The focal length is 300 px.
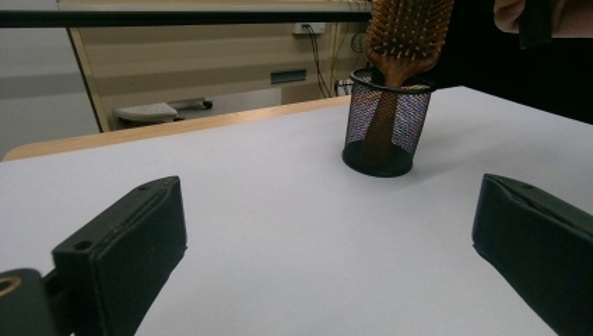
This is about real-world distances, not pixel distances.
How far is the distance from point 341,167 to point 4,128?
53.06 inches

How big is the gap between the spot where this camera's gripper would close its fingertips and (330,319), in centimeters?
11.2

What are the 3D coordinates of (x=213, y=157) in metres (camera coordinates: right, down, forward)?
(-0.099, -0.013, 0.358)

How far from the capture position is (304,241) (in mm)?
244

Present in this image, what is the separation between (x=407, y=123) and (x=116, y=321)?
294mm

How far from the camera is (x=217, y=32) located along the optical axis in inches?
52.81

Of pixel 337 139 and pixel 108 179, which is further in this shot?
pixel 337 139

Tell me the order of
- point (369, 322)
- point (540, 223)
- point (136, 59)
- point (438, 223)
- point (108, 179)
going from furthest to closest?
point (136, 59), point (108, 179), point (438, 223), point (369, 322), point (540, 223)

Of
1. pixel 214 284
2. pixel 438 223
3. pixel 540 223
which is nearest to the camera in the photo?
pixel 540 223

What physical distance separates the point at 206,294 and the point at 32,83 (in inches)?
51.45

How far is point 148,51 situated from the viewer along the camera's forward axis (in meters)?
1.244

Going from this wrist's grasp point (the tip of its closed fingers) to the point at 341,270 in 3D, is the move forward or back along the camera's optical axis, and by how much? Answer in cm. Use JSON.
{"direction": "forward", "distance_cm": 10.5}

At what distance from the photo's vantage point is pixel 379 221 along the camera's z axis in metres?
0.267

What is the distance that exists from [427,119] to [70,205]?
0.480 metres

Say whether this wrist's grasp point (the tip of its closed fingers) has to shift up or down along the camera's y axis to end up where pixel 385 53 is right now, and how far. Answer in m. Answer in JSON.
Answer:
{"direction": "up", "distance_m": 0.131}

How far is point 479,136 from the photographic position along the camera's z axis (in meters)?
0.436

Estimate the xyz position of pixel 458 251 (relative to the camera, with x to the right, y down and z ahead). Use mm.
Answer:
(128, 66, 239)

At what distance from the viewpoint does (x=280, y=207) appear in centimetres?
27.9

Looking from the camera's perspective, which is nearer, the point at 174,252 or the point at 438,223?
the point at 174,252

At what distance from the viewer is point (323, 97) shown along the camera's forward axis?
179.5 cm

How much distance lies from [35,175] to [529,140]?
616 mm

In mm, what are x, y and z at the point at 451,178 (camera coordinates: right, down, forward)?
(170, 11, 335)

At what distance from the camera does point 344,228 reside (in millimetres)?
258

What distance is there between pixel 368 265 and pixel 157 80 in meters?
1.360

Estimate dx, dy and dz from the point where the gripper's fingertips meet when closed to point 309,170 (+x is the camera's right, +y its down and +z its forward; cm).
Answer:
(0.5, -0.5, 22.7)

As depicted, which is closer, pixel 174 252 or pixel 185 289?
pixel 174 252

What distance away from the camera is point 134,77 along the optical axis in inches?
49.93
